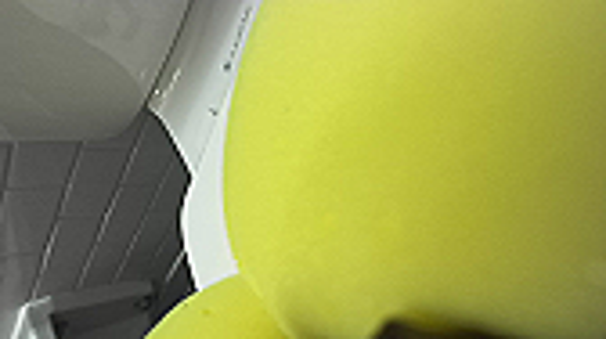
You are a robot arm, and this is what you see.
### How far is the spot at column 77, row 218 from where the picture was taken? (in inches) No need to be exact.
roughly 23 inches

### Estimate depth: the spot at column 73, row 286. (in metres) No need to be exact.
roughly 0.70 metres

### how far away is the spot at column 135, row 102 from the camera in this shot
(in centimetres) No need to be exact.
roughly 31 centimetres

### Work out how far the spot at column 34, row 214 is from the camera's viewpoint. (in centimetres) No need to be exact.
roughly 52 centimetres

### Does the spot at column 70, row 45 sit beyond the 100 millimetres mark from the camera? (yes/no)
yes

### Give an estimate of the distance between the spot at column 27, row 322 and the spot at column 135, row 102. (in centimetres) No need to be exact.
roughly 63 centimetres

